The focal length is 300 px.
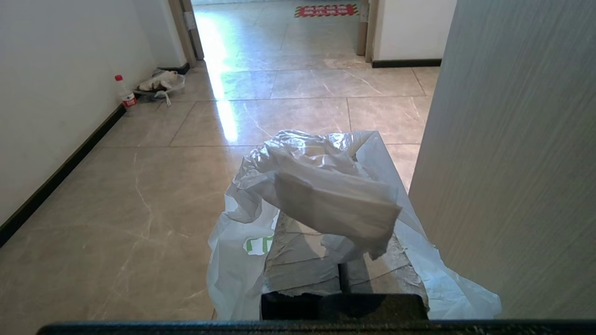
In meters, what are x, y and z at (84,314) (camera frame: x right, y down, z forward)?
(-0.557, 0.384, 0.781)

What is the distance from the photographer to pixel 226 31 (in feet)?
8.421

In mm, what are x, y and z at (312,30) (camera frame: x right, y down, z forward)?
(124, -1131, 2465)

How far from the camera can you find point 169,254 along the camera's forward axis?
2.994 ft

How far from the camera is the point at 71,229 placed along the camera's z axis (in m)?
1.010

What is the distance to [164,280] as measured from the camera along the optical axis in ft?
2.776

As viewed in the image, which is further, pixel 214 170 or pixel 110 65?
pixel 110 65

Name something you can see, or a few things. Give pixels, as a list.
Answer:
- trash bag [326,186]

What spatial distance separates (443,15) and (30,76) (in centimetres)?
190.8

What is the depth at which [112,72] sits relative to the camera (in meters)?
1.515

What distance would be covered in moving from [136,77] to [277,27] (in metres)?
1.351

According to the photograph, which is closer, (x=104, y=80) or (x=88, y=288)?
(x=88, y=288)

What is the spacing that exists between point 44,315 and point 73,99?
886mm

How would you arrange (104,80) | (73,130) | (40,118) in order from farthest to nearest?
(104,80) > (73,130) > (40,118)

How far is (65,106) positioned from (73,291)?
0.797m

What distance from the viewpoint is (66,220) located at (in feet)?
3.416

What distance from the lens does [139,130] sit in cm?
145.2

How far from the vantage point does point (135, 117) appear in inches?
61.32
